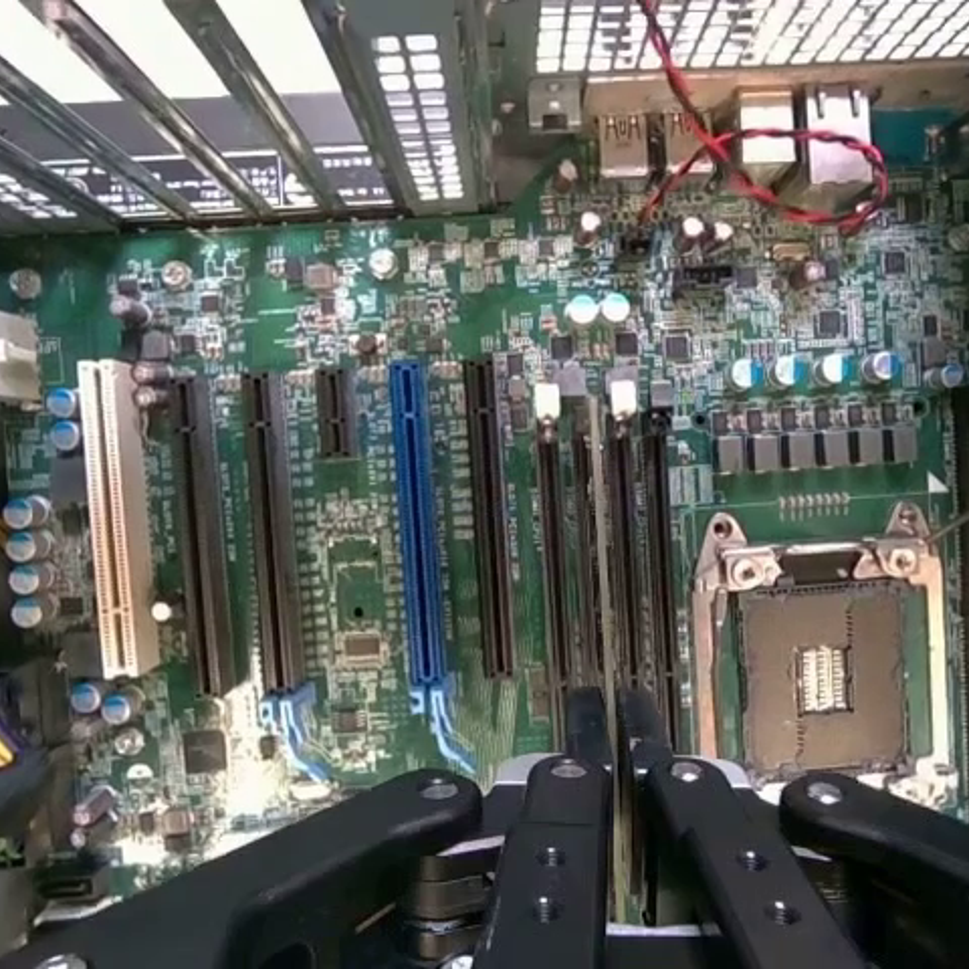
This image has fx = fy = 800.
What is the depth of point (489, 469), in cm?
22.8
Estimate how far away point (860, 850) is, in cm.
9.5
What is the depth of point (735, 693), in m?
0.236
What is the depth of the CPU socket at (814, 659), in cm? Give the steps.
Real span ≈ 7.8 cm
Endpoints: (694, 666), (946, 652)
Span in pixels = sqrt((946 - 694)^2 + (666 - 652)^2) = 252 px
Depth = focal length * real span / span in pixels = 800 * 7.8 / 252 = 24.8 cm
